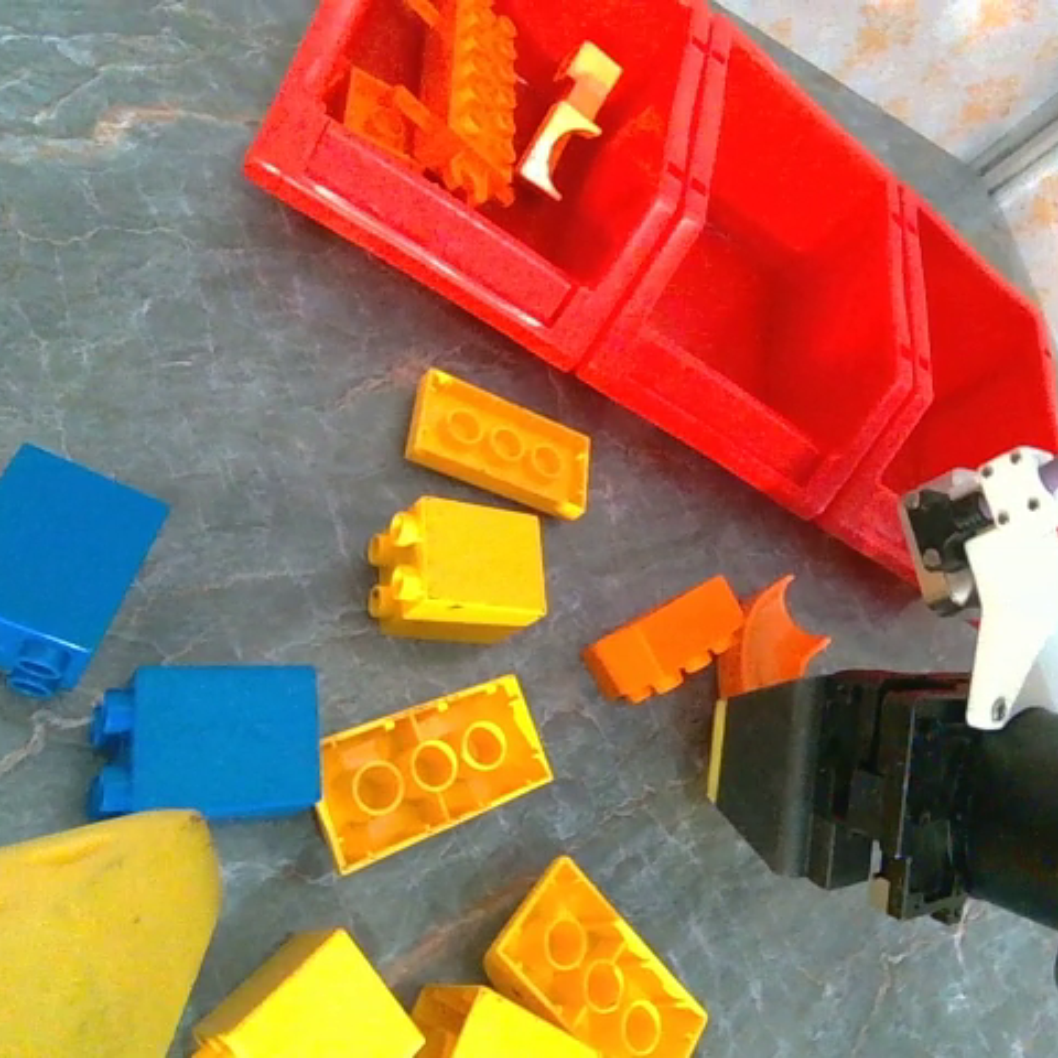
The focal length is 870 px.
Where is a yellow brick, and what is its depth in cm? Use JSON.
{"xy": [459, 563], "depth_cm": 24.2}
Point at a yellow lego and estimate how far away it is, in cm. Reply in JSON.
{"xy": [468, 435], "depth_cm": 29.0}
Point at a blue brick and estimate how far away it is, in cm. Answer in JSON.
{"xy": [27, 589], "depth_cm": 17.5}
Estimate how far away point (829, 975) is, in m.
0.305
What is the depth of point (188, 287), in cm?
25.8
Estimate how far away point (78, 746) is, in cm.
19.7
